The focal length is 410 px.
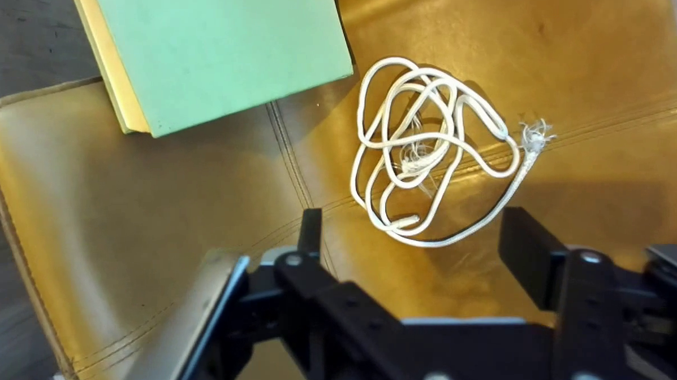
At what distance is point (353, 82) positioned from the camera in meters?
0.447

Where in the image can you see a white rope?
[417,162]

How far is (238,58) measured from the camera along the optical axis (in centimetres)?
32.8

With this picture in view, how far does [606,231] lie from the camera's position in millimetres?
411

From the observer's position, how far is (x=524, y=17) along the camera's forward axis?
1.268 ft

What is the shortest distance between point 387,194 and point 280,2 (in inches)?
8.86

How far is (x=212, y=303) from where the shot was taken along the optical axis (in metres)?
0.101

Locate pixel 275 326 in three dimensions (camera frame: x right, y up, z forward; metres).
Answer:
(-0.018, -0.038, 0.116)

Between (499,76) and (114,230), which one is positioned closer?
(114,230)

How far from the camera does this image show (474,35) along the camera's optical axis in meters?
0.403

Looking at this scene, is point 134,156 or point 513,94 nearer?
point 134,156

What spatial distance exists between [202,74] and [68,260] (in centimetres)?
15.5

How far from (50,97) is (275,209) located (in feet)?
0.724

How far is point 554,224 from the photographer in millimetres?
424

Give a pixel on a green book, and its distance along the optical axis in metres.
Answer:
(223, 44), 0.318 metres

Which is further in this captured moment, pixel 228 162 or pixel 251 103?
pixel 228 162

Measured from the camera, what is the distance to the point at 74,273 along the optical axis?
0.899ft

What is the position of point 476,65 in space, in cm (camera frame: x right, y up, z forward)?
(13.7, 12.4, 41.0)

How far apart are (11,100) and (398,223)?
1.166ft
